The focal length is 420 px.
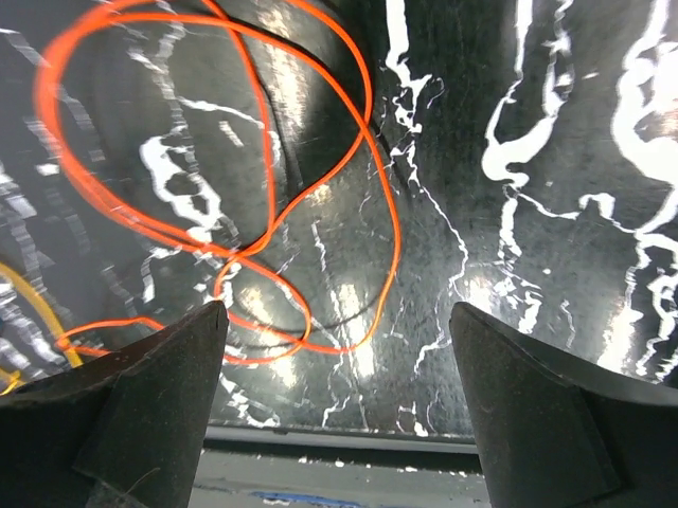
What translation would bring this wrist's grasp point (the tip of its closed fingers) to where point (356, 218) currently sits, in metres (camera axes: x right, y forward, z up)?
(0.007, 0.017, 0.035)

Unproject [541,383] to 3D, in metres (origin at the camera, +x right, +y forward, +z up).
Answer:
(0.040, 0.083, -0.025)

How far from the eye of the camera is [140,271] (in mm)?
209

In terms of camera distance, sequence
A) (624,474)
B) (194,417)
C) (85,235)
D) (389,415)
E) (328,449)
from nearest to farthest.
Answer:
(624,474)
(194,417)
(85,235)
(389,415)
(328,449)

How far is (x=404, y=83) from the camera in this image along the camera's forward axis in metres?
0.13

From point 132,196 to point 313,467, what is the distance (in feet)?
0.76

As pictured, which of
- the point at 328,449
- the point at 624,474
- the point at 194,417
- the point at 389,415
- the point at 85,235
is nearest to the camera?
the point at 624,474

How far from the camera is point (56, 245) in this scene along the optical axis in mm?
208

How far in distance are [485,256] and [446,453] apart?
162 millimetres

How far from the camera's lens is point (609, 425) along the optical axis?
6.2cm

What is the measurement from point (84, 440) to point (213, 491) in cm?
35.3

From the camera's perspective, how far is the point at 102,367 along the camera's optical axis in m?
0.09

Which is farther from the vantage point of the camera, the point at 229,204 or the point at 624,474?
the point at 229,204

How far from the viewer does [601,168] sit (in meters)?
0.14

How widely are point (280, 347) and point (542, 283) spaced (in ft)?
0.44

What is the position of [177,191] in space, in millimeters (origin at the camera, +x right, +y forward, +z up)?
(-70, 174, 28)

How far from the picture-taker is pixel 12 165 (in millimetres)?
182

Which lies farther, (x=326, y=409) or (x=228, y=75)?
(x=326, y=409)

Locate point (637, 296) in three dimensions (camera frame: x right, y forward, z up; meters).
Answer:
(0.118, 0.165, -0.015)

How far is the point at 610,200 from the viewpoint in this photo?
0.469 ft

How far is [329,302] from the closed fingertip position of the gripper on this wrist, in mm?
49

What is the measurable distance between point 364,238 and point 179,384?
92 mm

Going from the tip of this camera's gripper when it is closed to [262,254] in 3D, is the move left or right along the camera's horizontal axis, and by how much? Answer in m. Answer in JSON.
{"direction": "left", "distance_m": 0.035}

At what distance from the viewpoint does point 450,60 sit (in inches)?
4.94

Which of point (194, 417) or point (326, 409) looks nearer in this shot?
point (194, 417)

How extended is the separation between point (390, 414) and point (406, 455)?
0.167 feet

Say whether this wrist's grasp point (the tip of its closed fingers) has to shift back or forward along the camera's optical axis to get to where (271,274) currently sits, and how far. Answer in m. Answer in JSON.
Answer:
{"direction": "forward", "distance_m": 0.044}
